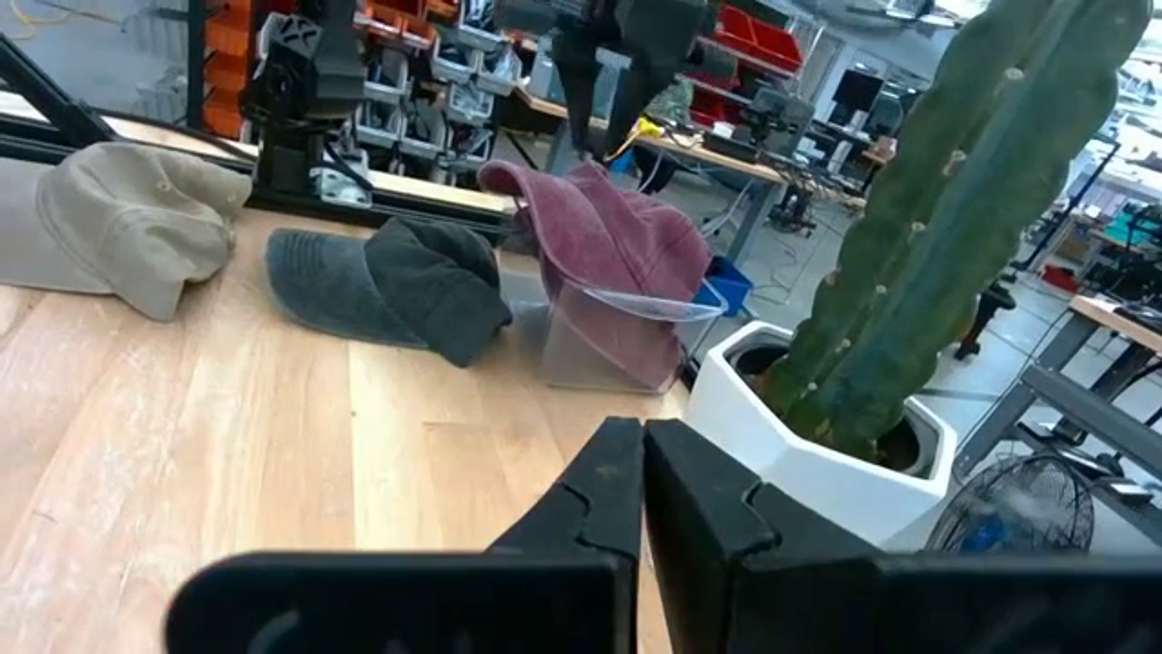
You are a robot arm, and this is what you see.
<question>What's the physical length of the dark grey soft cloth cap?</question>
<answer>7.4 inches</answer>
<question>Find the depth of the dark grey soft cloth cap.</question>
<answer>18.1 inches</answer>
